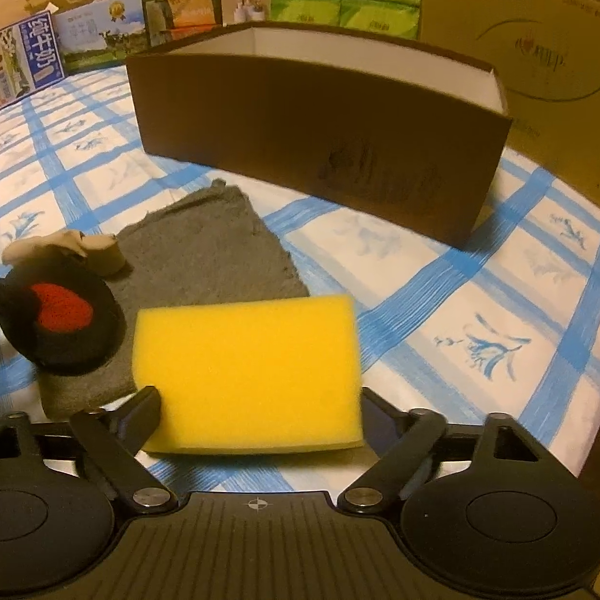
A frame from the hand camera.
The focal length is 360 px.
Which one is less deep in the scene, the grey felt cloth or the rectangular yellow foam sponge?
a) the grey felt cloth
b) the rectangular yellow foam sponge
b

The rectangular yellow foam sponge length?
a) 8.9 cm
b) 5.5 cm
a

What's the grasp width for the rectangular yellow foam sponge?
a) 6.0 cm
b) 3.9 cm
c) 9.3 cm
a

For this image, determine the depth of the brown box at x=391, y=129.
a) 10.2 cm
b) 2.2 cm
c) 21.9 cm
d) 4.8 cm
c

